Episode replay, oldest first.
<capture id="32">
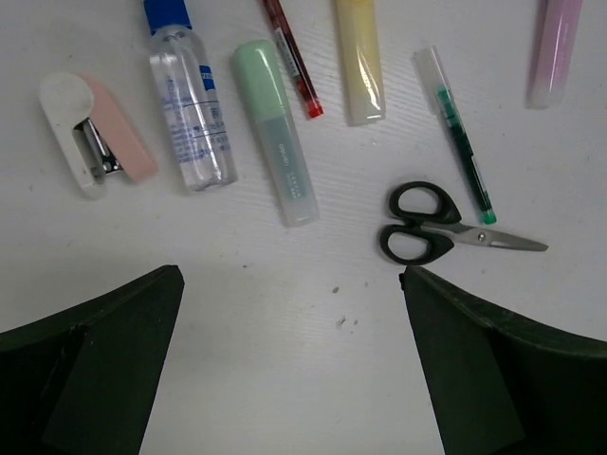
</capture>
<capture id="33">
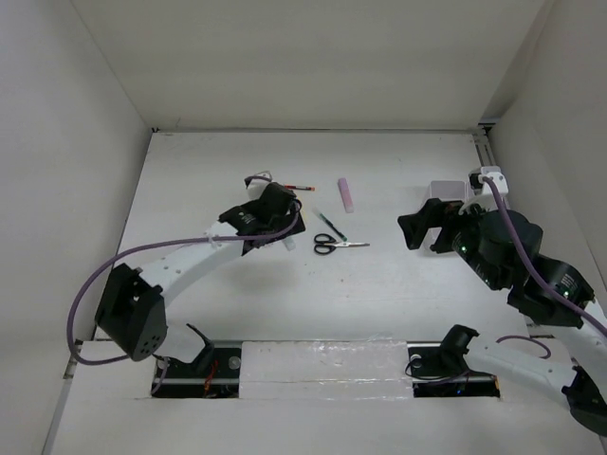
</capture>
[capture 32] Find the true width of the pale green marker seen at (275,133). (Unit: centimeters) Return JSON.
{"answer_cm": 2.8}

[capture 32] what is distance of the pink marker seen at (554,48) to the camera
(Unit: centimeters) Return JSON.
{"answer_cm": 27.0}

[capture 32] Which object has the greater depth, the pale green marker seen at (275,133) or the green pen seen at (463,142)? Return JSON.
{"answer": "green pen"}

